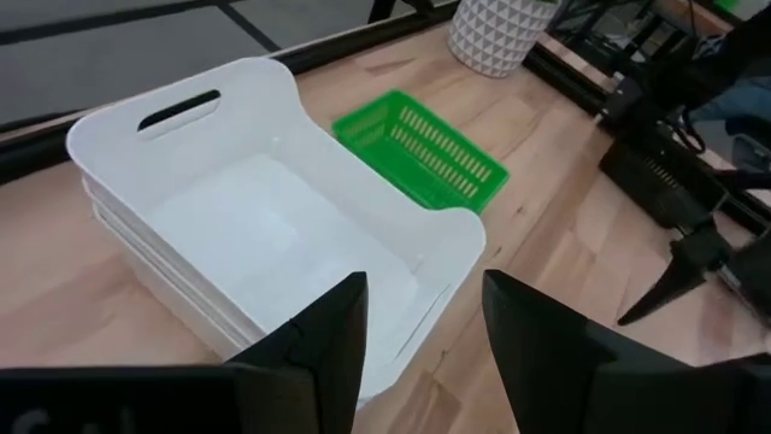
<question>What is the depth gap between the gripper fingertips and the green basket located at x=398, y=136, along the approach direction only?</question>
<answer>328 mm more.</answer>
